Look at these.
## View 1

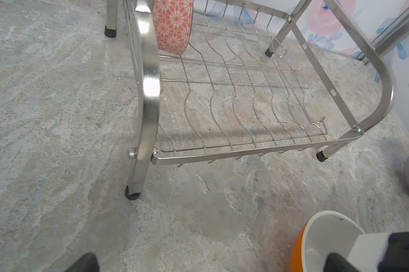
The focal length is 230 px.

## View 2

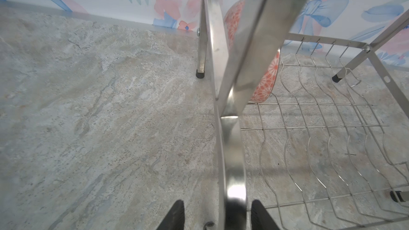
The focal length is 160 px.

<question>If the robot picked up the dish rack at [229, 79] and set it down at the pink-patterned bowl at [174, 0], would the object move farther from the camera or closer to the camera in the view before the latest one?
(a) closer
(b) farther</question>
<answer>(a) closer</answer>
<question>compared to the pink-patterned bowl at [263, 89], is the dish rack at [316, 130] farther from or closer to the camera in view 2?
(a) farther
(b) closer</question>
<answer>(a) farther</answer>
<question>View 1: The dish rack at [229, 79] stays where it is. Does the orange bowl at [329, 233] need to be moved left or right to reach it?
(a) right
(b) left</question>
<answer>(b) left</answer>
